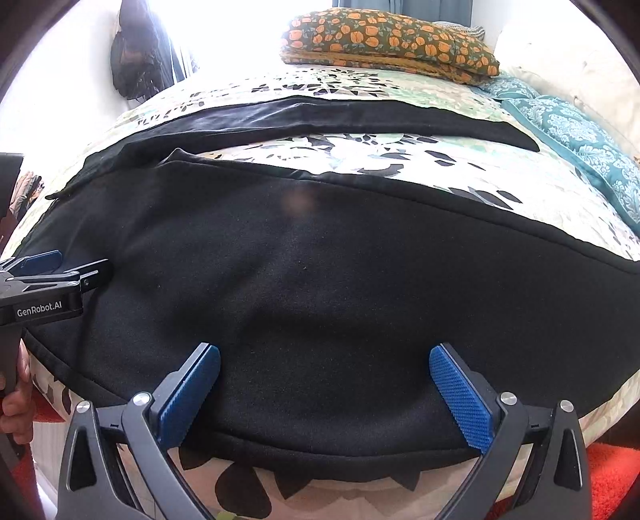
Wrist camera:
> The spot at pixel (x=443, y=279) and the spot at pixel (x=268, y=137): how much farther off is the second one? A rough figure will do. Say it as you would aloud.
One hundred twenty-two millimetres.
> I want to know how far the spot at pixel (x=220, y=315) is from the camera. A rough figure will do. Say it as you would aloud.
One hundred eight millimetres.
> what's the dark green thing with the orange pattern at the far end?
It's a pillow.
> Compare the depth of the spot at pixel (x=423, y=431) and the spot at pixel (x=317, y=311); which is closer to the camera?
The spot at pixel (x=423, y=431).
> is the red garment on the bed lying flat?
The garment laid out on the bed is black, not red, and it's lying mostly flat.
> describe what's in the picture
A black garment is spread out on a bed with a leaf-patterned cover and several pillows, with gripper jaws with blue pads in the foreground.
